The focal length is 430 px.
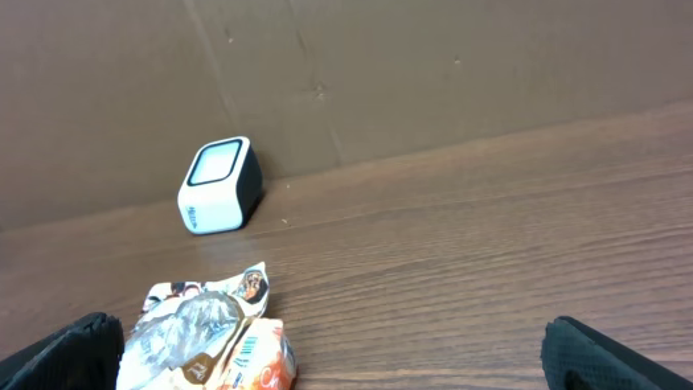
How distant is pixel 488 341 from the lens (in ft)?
1.015

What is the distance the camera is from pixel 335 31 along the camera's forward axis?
1.863ft

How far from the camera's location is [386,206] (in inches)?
20.36

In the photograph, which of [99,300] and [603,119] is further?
[603,119]

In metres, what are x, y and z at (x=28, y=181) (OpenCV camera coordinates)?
(-0.609, -0.025, 0.804)

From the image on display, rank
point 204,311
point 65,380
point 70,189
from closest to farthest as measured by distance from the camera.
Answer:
point 65,380
point 204,311
point 70,189

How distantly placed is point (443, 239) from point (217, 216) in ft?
0.982

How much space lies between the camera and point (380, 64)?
0.579 metres

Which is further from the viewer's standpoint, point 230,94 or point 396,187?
point 230,94

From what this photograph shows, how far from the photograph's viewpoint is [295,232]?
1.715 ft

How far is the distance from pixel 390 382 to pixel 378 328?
53 mm

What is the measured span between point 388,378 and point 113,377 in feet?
0.806

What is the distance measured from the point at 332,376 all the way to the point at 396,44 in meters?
0.419

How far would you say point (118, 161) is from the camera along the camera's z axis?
741 millimetres

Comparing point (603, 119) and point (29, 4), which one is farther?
point (29, 4)

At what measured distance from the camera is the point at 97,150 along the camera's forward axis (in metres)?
0.737

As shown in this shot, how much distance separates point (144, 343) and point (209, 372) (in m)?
0.076

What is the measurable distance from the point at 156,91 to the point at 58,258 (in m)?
0.300

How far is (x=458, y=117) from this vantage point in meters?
0.598

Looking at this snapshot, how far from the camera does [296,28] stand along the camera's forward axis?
57.4cm

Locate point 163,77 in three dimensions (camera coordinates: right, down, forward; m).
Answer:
(-0.280, -0.180, 0.644)

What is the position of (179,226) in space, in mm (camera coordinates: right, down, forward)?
(-249, 47, 636)

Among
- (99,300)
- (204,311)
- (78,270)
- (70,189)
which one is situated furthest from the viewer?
(70,189)
